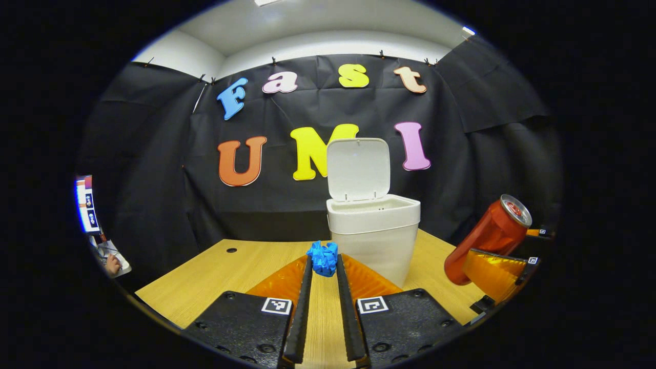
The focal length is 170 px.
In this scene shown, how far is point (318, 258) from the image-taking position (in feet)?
0.430

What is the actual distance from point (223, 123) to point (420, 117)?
3.582 feet

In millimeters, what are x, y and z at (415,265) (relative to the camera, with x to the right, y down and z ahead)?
(285, 277, 404)

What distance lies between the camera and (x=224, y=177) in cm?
71.6

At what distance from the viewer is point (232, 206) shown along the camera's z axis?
714mm

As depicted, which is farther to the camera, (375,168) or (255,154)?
(255,154)

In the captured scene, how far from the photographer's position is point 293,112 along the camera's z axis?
2.416 feet

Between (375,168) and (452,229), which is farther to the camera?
(452,229)

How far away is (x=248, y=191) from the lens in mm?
721

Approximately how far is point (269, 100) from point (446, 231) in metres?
1.275

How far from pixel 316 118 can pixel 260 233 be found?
691 millimetres

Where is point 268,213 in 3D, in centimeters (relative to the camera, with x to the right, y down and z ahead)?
(-26.2, 13.8, 72.1)

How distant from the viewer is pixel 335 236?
0.271m

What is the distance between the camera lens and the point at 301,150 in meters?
0.734

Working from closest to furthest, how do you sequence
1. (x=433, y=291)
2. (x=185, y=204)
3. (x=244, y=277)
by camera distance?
1. (x=433, y=291)
2. (x=244, y=277)
3. (x=185, y=204)

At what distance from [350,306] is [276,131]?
2.665ft

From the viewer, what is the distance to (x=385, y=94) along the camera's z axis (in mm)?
742

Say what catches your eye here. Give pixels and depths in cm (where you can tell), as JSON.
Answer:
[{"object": "wooden table", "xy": [246, 266], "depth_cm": 46.1}, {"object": "white bin", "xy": [372, 230], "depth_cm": 25.9}, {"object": "can", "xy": [487, 237]}, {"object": "crumpled blue paper", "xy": [323, 258], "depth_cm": 13.1}]
